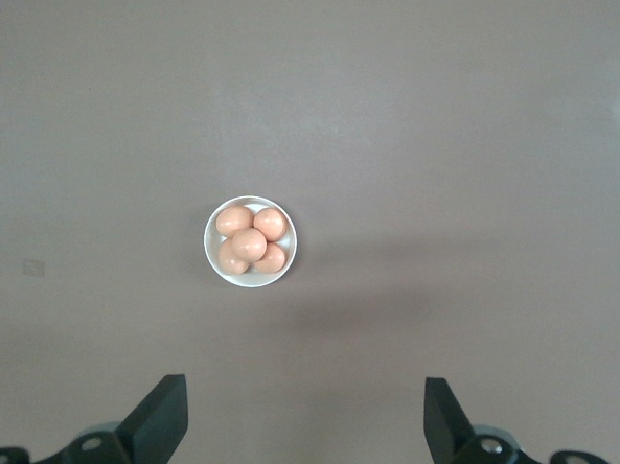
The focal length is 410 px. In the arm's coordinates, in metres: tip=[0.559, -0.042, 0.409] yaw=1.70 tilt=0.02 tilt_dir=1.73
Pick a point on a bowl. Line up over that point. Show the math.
Bowl: pixel (252, 279)
Going straight down, the gripper lands at: (321, 248)
Offset right in the image ≈ -0.091 m
Offset up in the image ≈ -0.035 m
Image right, in the arm's axes = (cos(yaw), sin(yaw)) = (cos(1.70), sin(1.70)) = (-0.129, 0.992)
Image up, in the arm's axes = (-sin(yaw), cos(yaw)) = (-0.992, -0.129)
Move = offset right * image right + offset up * image up = -0.091 * (-0.129, 0.992) + (-0.035) * (-0.992, -0.129) = (0.046, -0.086) m
Goal = tip + move = (0.559, -0.042) + (0.046, -0.086) = (0.605, -0.128) m
Length of the move = sqrt(0.046^2 + (-0.086)^2) = 0.098 m
Already lined up (within 0.02 m)? 0.098 >= 0.02, so no
